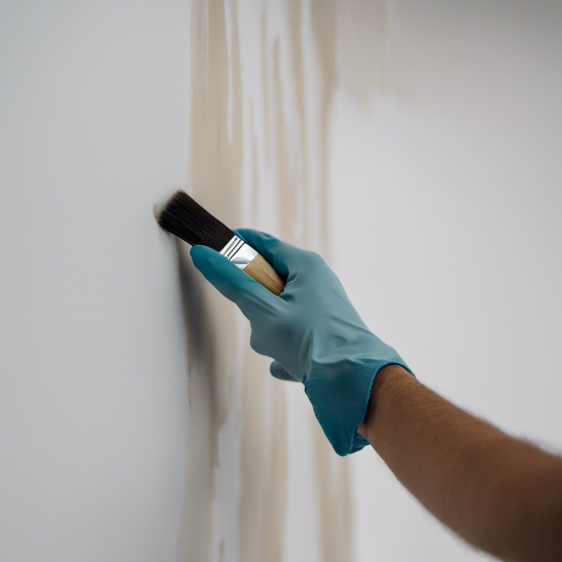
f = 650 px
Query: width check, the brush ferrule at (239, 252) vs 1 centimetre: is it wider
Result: yes
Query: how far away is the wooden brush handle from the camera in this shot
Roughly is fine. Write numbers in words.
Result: fifty-five centimetres
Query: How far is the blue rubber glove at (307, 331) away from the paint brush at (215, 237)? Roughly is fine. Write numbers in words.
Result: ten centimetres
